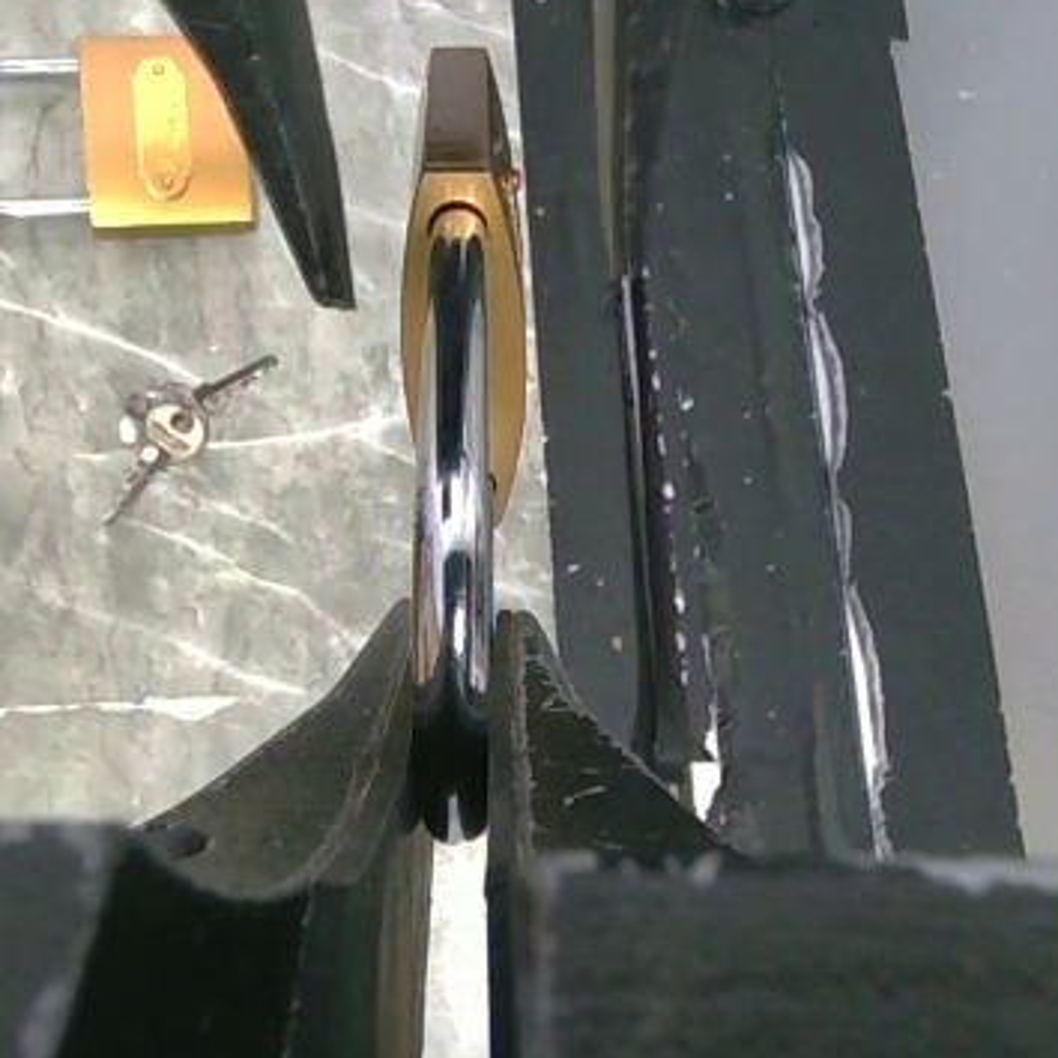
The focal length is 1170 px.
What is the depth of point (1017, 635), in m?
0.416
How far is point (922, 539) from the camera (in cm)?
41.4
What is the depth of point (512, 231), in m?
0.153
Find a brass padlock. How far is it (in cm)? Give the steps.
Position in the image: (162, 153)
Endpoints: (85, 40), (85, 213)
Span in the image = 213 - 40 = 173 px
Actual span ~ 5.5 cm
Depth = focal length * actual span / span in the image = 1170 * 5.5 / 173 = 37.2 cm
